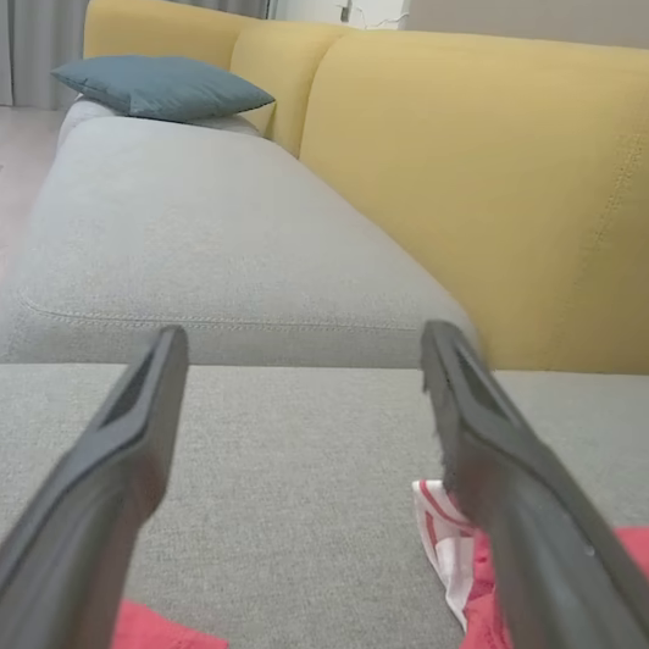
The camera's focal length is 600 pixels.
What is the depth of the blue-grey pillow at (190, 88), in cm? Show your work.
True span ≈ 56.9 cm
Edge pixels: (67, 85), (264, 91)
Span in the image = sqrt((264 - 67)^2 + (91 - 85)^2) = 197 px
Depth = focal length * true span / span in the image = 600 * 56.9 / 197 = 173.3 cm
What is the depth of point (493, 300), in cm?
77.4
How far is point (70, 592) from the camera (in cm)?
6.1
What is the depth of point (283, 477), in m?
0.333
